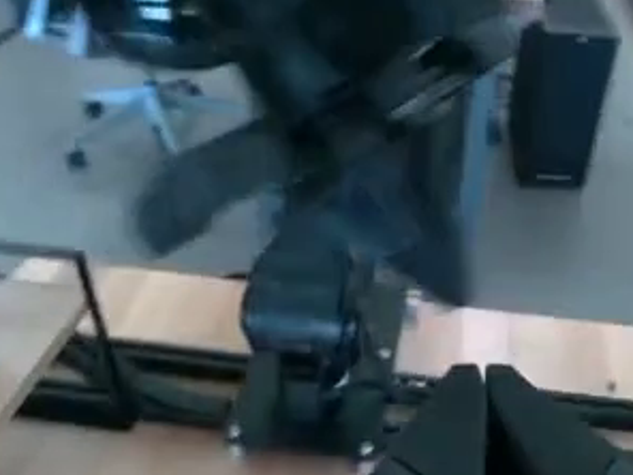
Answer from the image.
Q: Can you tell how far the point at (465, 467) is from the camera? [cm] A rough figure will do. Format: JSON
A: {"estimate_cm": 7}
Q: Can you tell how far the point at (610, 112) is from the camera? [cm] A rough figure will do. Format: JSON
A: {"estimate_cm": 300}
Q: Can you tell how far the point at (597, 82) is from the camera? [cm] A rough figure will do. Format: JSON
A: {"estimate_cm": 225}
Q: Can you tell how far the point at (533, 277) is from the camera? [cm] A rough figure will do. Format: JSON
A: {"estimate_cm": 205}
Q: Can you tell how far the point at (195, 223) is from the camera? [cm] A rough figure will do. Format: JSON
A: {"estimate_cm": 22}
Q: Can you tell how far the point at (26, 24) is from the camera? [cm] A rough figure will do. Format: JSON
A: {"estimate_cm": 238}
